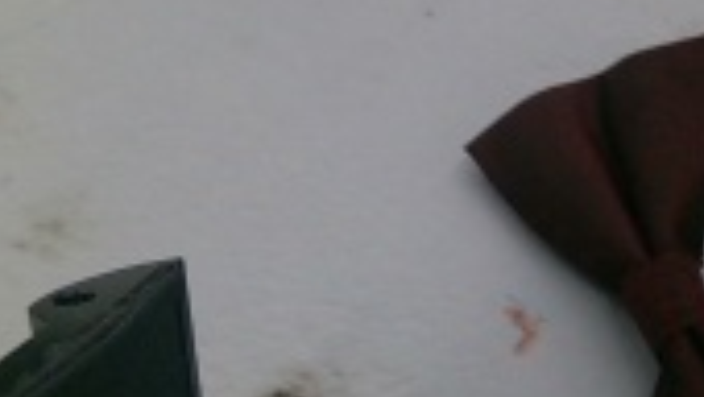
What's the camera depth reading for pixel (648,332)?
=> Estimated at 0.167 m.
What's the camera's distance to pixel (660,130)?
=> I'd say 0.184 m.
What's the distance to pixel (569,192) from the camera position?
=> It's about 0.185 m away.
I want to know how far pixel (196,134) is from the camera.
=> About 0.228 m.
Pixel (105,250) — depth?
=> Maybe 0.213 m.
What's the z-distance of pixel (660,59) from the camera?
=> 0.195 m.
